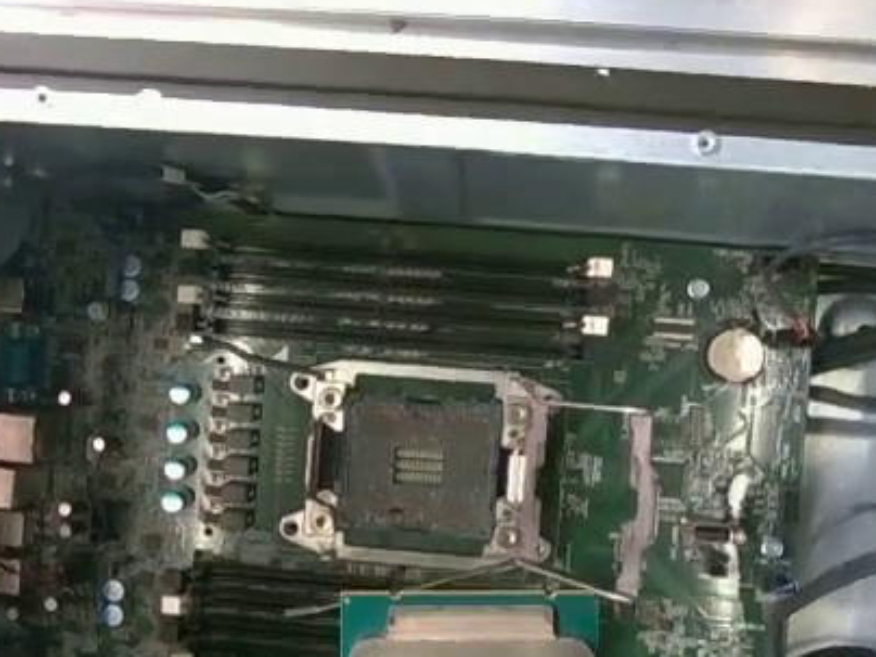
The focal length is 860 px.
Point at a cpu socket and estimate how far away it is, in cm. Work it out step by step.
Position in the image: (423, 462)
Opposite edges: (305, 456), (537, 474)
Size in the image = sqrt((537 - 305)^2 + (474 - 456)^2) = 233 px
Physical size: about 8.7 cm
Distance = focal length * physical size / size in the image = 860 * 8.7 / 233 = 32.1 cm
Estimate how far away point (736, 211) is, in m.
0.265
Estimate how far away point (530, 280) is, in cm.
32.3
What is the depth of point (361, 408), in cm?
32.7
